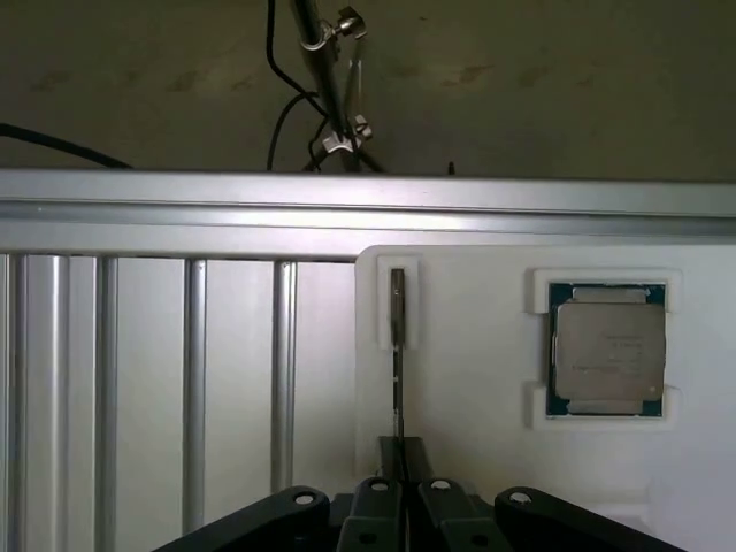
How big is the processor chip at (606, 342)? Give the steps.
Real size ~ 5.0 cm
Endpoints: (606, 414), (607, 286)
Size in the image = sqrt((607 - 606)**2 + (414 - 286)**2) = 128 px
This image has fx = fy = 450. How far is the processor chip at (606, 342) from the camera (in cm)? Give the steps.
Depth = focal length * real size / size in the image = 450 * 5.0 / 128 = 17.6 cm
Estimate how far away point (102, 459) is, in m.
0.200
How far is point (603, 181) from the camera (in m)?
0.197
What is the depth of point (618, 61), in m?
1.047
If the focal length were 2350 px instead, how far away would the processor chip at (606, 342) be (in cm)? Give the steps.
Depth = focal length * real size / size in the image = 2350 * 5.0 / 128 = 91.8 cm
